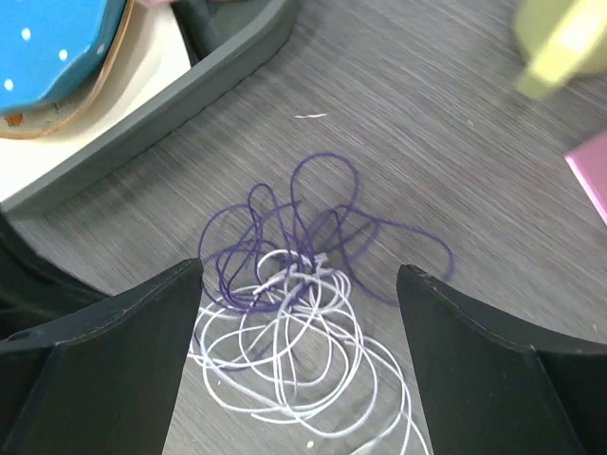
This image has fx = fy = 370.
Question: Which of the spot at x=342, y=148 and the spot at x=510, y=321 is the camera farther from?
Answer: the spot at x=342, y=148

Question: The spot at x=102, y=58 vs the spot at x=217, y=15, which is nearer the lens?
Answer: the spot at x=102, y=58

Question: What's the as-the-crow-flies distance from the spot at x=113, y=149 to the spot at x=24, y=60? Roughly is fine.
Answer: 3 inches

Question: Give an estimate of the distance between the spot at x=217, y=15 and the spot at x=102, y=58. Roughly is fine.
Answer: 4 inches

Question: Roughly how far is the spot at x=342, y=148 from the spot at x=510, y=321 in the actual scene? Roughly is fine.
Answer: 8 inches

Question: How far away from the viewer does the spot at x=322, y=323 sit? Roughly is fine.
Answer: 11 inches

